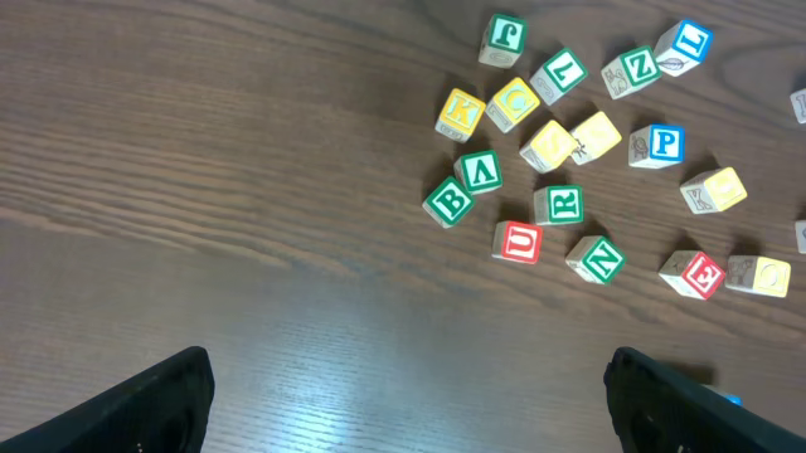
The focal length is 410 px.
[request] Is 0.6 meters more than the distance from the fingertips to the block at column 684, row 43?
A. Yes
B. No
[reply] A.
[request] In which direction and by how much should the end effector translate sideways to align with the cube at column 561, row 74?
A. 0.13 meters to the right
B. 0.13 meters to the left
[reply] A.
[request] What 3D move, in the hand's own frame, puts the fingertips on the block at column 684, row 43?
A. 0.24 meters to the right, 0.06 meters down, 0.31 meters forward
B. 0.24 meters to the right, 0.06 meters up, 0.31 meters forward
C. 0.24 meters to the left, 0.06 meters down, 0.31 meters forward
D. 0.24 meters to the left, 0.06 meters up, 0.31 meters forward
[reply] B.
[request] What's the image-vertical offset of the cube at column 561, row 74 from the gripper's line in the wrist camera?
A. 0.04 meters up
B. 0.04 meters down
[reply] A.
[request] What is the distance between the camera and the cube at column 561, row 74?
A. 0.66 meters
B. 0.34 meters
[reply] B.
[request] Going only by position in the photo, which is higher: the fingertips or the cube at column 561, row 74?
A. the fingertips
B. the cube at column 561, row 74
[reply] B.
